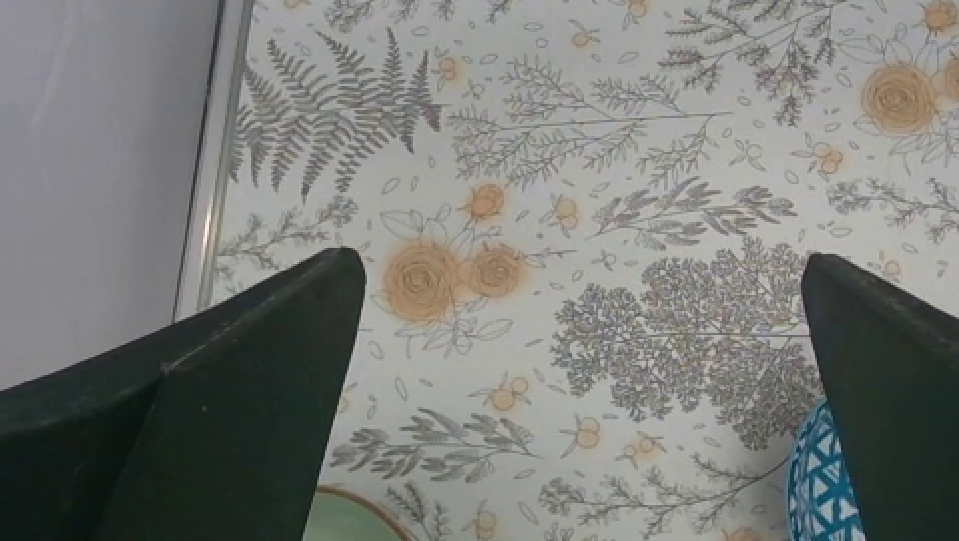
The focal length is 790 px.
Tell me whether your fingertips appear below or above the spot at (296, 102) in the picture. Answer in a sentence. In the picture, the fingertips are below the spot at (296, 102).
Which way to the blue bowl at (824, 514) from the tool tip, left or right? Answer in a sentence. Measured against the claw, the blue bowl lies right.
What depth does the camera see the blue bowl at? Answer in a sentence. From the viewpoint of this photo, the blue bowl is 31.9 cm away.
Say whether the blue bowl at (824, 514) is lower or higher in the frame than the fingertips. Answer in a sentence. The blue bowl at (824, 514) is lower in the frame.
